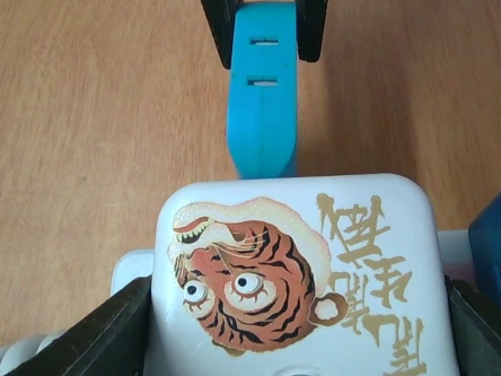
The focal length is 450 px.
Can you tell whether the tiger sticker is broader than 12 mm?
Yes.
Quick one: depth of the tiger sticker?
83 mm.
